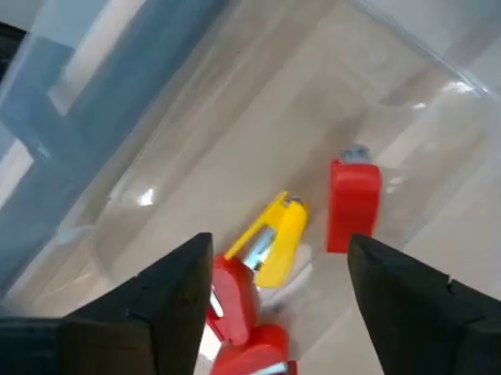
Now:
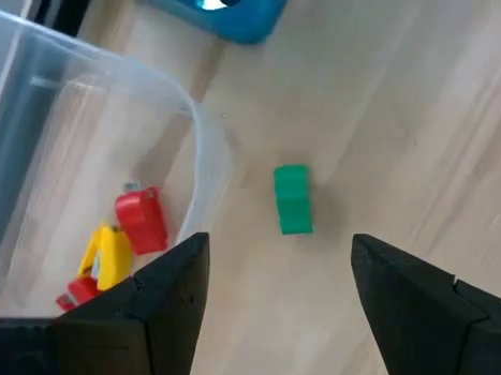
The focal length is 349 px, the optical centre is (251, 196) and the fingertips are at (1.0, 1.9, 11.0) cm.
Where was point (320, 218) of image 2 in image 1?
out of view
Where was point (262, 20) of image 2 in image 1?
out of view
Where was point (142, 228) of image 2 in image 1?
[360, 220]
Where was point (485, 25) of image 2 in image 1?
out of view
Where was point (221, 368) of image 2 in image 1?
out of view
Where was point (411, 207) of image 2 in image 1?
out of view
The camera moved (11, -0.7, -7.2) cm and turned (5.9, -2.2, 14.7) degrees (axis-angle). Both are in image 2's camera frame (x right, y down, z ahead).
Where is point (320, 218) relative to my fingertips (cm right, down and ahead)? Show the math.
Same point in image 1: out of view, so can't triangulate
Estimated depth: about 20.0 cm
Right of the camera = (x - centre x) * depth / focal length = (320 - 251) * 20.0 / 349 = 4.0 cm
Down from the camera = (y - centre y) * depth / focal length = (218 - 196) * 20.0 / 349 = 1.3 cm
From the fingertips = (right, down, depth) - fingertips = (4.0, 1.3, 20.0) - (1.0, 1.9, 11.0) = (3.0, -0.6, 9.0) cm
Between the fingers? no
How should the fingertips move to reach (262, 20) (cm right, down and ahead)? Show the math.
Same point in image 1: out of view, so can't triangulate
Estimated depth: about 17.5 cm
Right of the camera = (x - centre x) * depth / focal length = (262 - 251) * 17.5 / 349 = 0.6 cm
Down from the camera = (y - centre y) * depth / focal length = (20 - 196) * 17.5 / 349 = -8.8 cm
From the fingertips = (right, down, depth) - fingertips = (0.6, -8.8, 17.5) - (1.0, 1.9, 11.0) = (-0.4, -10.7, 6.5) cm
Between the fingers? no
